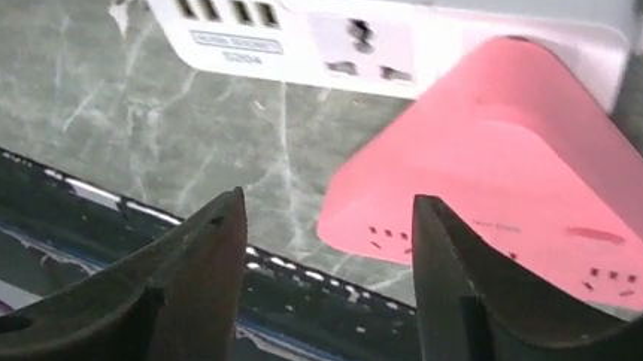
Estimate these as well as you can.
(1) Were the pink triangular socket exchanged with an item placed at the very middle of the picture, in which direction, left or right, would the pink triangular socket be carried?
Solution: left
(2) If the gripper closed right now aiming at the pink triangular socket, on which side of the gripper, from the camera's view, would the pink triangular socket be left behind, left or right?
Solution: right
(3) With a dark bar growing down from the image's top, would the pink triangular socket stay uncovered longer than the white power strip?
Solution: yes
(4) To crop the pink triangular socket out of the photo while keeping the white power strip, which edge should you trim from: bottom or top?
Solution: bottom
